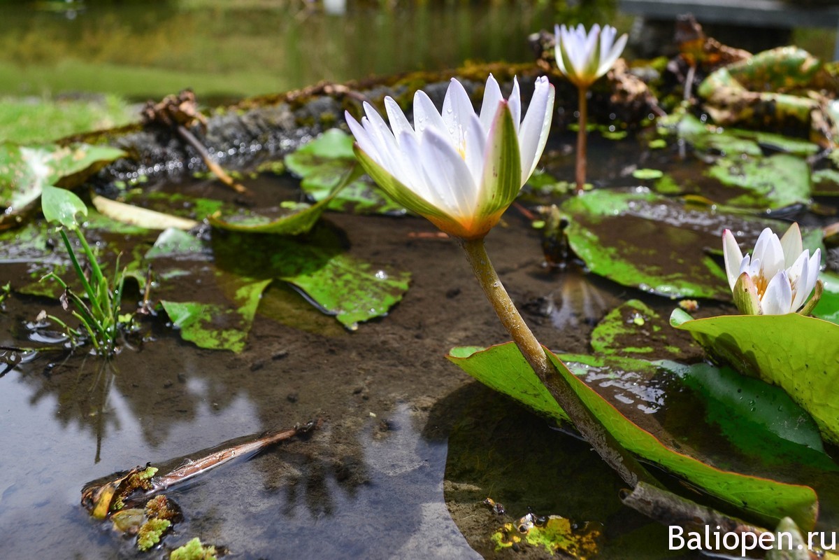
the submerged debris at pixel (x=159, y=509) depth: 0.452 m
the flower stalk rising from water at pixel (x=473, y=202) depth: 0.393 m
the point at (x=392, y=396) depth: 0.549 m
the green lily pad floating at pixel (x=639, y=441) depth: 0.433 m
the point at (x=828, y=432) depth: 0.458 m
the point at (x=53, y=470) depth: 0.482 m
